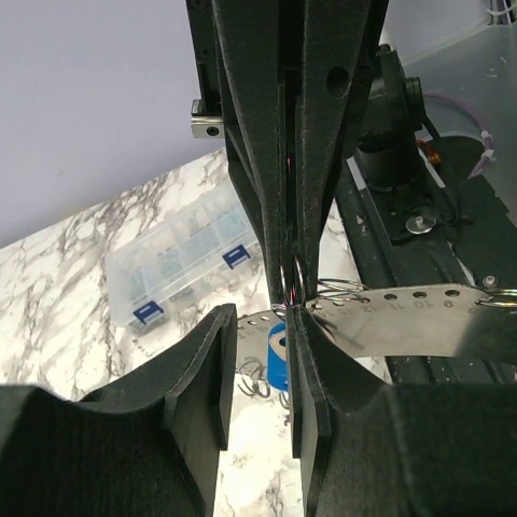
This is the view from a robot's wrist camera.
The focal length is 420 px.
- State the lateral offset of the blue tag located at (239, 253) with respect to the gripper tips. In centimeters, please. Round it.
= 4 to the left
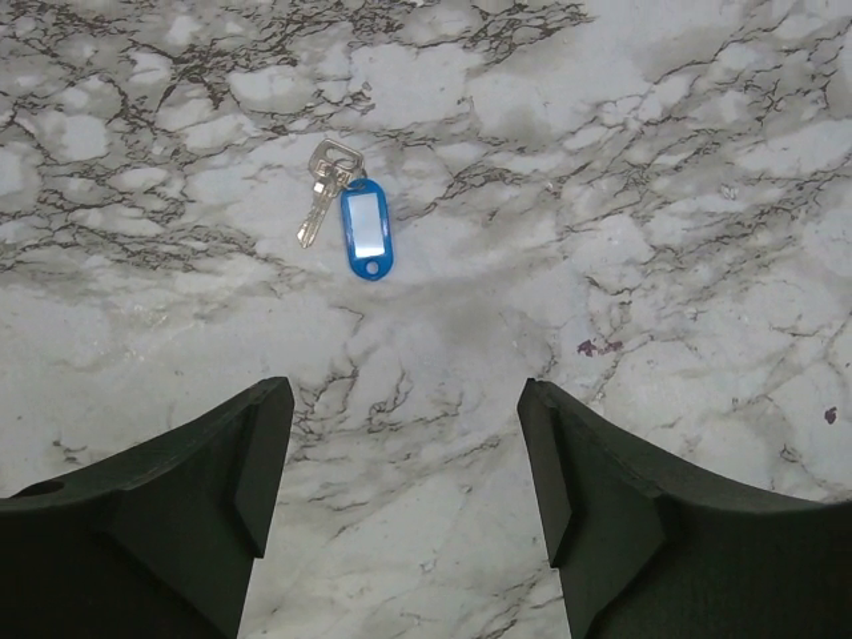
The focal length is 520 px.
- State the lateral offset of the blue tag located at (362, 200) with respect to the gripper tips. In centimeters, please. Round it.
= 3 to the left
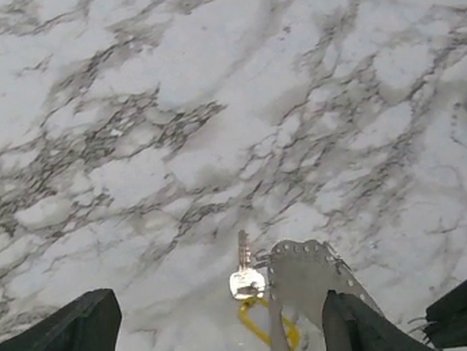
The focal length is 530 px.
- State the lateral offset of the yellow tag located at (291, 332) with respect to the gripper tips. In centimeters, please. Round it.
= 4 to the right
